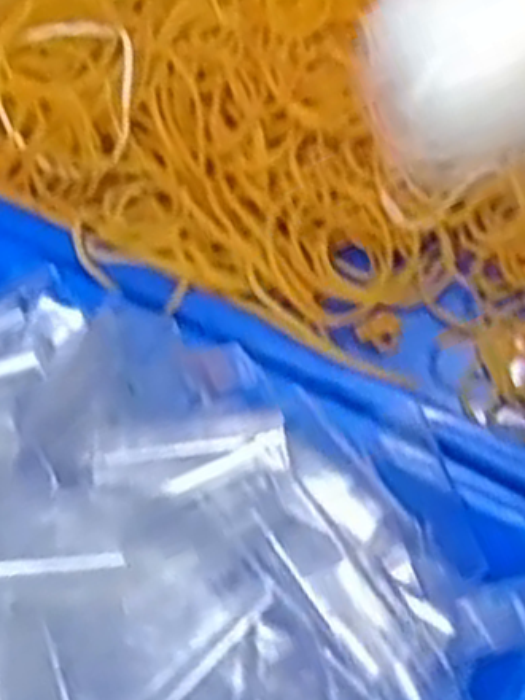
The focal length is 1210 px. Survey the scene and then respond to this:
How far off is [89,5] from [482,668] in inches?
10.56

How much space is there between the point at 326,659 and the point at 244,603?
0.085ft

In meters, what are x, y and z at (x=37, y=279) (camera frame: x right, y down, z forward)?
(-0.069, -0.022, 0.375)

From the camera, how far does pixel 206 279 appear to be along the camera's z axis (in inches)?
14.96

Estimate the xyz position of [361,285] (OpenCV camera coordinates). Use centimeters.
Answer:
(3.3, -2.2, 40.2)

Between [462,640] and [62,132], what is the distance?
0.693 feet

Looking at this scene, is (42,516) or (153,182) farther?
(153,182)

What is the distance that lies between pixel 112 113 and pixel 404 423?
0.144 metres

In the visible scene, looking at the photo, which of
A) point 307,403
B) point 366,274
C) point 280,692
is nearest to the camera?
point 280,692

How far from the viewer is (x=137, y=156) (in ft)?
1.339

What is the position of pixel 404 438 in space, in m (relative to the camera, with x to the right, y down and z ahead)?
(0.042, 0.026, 0.356)

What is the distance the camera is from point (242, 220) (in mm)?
391

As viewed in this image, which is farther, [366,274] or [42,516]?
[366,274]

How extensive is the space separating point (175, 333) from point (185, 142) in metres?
0.071

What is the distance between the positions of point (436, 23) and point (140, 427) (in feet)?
0.541

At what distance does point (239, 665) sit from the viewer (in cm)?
31.6

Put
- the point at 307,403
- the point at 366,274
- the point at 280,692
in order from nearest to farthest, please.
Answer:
the point at 280,692, the point at 307,403, the point at 366,274

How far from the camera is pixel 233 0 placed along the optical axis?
41.6cm

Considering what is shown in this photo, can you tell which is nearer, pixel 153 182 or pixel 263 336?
pixel 263 336

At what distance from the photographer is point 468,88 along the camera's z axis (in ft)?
0.700

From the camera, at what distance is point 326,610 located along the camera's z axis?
330mm

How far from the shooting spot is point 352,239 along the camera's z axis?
406 mm

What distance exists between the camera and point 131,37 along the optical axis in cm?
41.9
